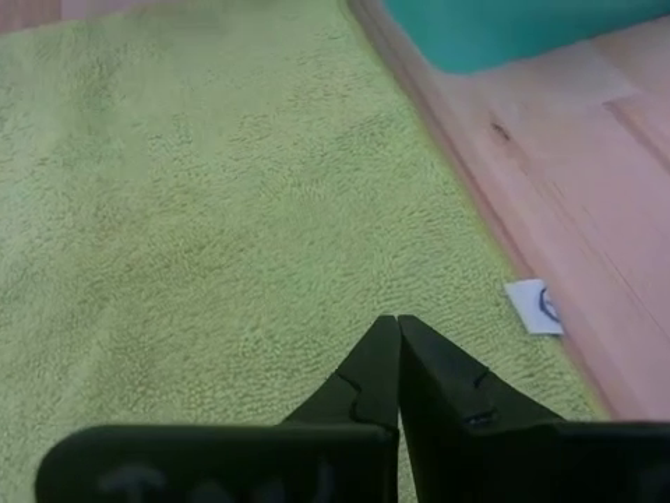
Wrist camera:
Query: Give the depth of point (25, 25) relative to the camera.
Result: 0.256 m
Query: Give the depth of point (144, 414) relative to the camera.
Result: 0.146 m
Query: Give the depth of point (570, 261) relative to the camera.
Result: 0.165 m
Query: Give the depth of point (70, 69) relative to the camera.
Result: 0.235 m
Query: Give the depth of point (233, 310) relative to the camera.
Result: 0.162 m
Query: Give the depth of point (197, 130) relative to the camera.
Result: 0.208 m
